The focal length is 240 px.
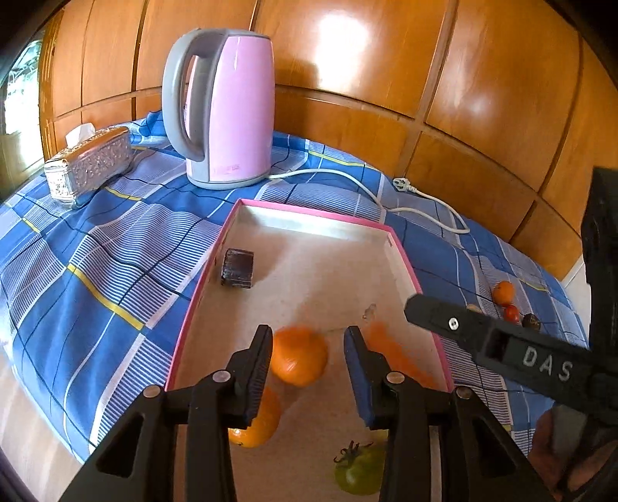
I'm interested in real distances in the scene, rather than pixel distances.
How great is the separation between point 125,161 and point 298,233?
392mm

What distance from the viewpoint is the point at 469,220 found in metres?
0.45

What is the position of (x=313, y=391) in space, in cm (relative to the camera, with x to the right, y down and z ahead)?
(0.4, 8.4, 14.8)

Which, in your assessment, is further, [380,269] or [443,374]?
[380,269]

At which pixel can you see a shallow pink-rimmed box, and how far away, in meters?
(301, 210), 0.264 meters

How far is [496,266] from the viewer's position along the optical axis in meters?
0.35

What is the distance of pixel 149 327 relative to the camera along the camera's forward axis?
152 mm

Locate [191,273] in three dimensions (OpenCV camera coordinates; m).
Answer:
(-0.107, 0.005, 0.202)

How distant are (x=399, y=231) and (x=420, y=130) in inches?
10.66

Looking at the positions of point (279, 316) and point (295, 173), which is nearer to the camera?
point (279, 316)

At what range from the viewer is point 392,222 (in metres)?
0.32

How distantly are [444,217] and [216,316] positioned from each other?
1.426 ft

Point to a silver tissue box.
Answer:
[89,162]

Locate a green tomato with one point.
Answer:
[359,471]

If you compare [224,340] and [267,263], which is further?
[267,263]

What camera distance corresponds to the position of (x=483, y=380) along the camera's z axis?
0.575 feet

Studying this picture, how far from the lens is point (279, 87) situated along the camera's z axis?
1.288 ft

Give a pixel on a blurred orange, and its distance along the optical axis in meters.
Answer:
(299, 355), 0.126 meters

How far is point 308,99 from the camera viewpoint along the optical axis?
0.40m

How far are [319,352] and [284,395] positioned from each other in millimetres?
45

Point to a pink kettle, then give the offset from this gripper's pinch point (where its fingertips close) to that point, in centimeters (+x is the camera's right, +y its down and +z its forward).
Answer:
(228,108), offset (-10.1, -24.1, 11.2)

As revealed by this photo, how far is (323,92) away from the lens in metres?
0.39
